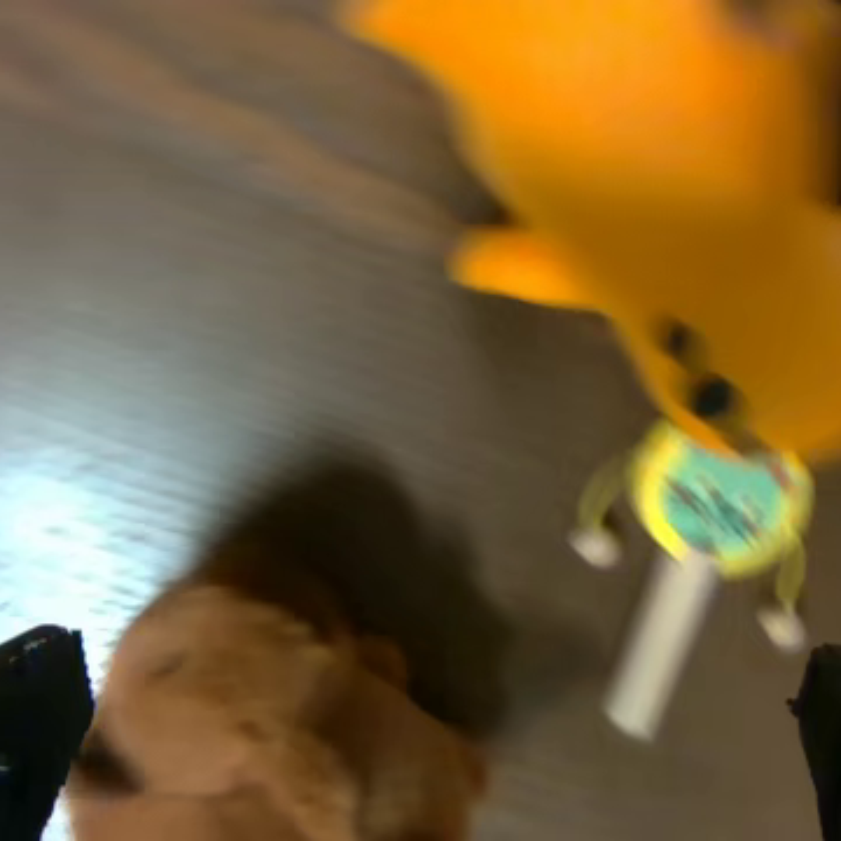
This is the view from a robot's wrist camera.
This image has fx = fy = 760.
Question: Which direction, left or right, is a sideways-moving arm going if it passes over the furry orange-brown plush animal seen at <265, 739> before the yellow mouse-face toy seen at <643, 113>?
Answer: Right.

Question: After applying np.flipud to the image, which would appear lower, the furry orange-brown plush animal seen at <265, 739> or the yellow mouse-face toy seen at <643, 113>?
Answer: The yellow mouse-face toy.

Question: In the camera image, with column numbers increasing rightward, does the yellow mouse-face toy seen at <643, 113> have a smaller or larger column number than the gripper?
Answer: Larger.

